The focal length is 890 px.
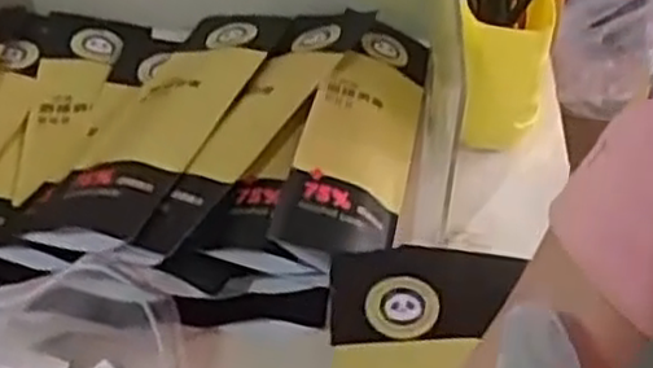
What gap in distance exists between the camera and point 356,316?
0.520m

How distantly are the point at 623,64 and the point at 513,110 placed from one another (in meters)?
0.537

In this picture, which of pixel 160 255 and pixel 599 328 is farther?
pixel 160 255

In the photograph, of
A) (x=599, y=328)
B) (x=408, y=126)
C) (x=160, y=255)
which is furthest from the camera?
(x=408, y=126)

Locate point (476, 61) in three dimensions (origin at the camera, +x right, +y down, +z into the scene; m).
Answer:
(0.102, -0.083, 0.594)

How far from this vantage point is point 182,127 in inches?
25.30

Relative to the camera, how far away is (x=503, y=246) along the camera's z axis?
608mm

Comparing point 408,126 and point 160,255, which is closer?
point 160,255

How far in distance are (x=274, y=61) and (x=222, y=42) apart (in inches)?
2.51

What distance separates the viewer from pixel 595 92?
1.108 m

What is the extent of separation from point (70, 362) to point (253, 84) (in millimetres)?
224

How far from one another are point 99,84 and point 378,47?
0.690ft

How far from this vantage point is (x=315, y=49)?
0.683 m

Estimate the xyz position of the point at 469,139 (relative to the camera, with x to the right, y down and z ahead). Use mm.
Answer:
(106, -33, 648)

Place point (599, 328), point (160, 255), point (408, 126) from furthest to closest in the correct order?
point (408, 126)
point (160, 255)
point (599, 328)

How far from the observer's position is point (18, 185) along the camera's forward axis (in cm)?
62.4

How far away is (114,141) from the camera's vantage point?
2.137 feet

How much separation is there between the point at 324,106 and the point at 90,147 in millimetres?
163

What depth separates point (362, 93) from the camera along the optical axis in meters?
0.647

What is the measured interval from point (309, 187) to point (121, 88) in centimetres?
20.7

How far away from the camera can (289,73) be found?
650 millimetres

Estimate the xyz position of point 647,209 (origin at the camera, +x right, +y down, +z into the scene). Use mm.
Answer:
(139, 11, 370)
